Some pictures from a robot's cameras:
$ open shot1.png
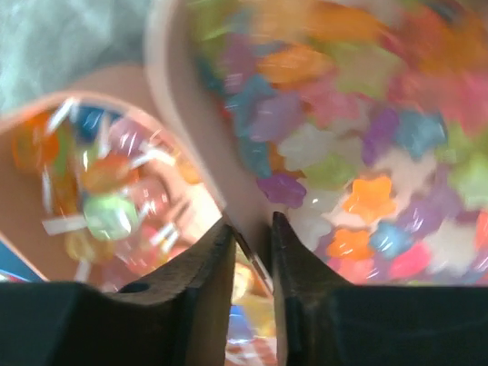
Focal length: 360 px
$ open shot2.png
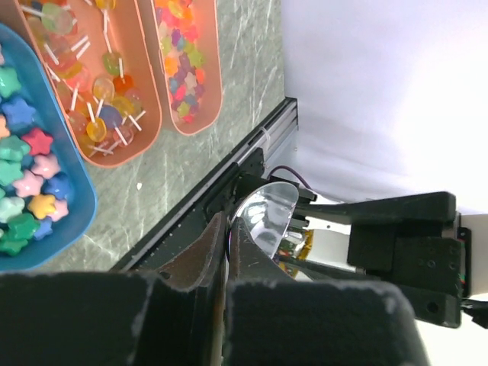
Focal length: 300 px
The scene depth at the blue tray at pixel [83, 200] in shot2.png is 29.3 cm.
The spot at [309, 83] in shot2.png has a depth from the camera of 69.0 cm.
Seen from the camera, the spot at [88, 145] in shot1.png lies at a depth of 15.7 cm.
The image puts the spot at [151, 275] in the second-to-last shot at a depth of 8.7 cm.
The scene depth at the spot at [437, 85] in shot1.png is 12.0 cm.
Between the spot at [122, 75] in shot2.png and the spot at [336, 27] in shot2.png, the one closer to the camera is the spot at [122, 75] in shot2.png.
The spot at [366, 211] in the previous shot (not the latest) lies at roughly 14.9 cm from the camera.
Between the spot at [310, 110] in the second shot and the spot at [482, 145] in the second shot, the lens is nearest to the spot at [482, 145] in the second shot.
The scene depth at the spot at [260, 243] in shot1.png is 13.7 cm.
